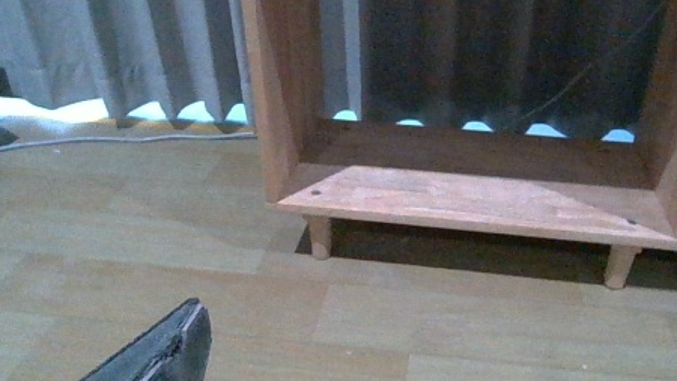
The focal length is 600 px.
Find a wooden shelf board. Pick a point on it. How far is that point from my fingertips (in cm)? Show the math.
Where the fingertips would meet: pixel (446, 326), depth ≈ 10.2 cm
Wooden shelf board: pixel (399, 175), depth ≈ 94.6 cm
Ahead = object depth − fingertip depth = 94.6 − 10.2 = 84.4 cm
Right of the fingertips ≈ 0.1 cm
Down from the fingertips ≈ -6.0 cm
Straight-line distance = √(ahead² + right² + down²) = √(84.4² + 0.1² + (-6.0)²) = 84.6 cm
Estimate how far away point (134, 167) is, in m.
1.156
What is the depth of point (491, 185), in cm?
92.3
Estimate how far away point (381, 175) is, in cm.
94.6
